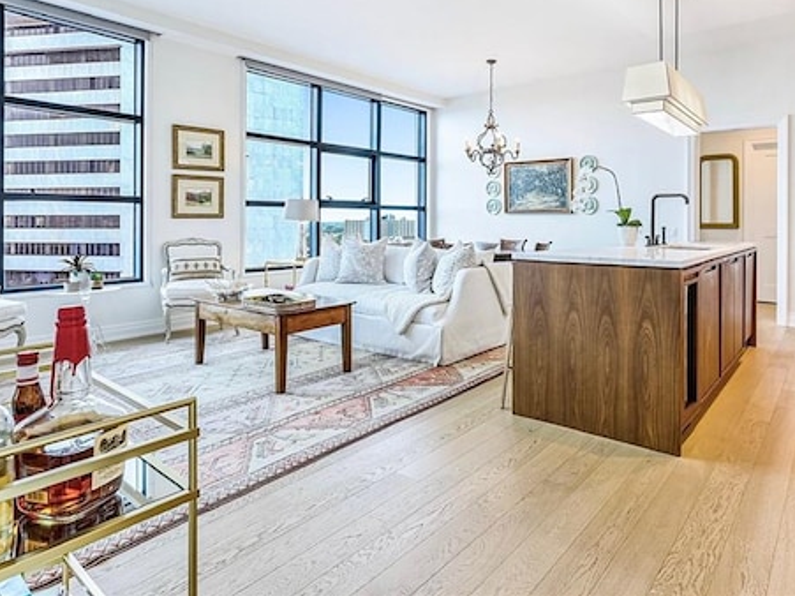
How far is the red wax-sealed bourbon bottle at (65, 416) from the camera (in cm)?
88.5
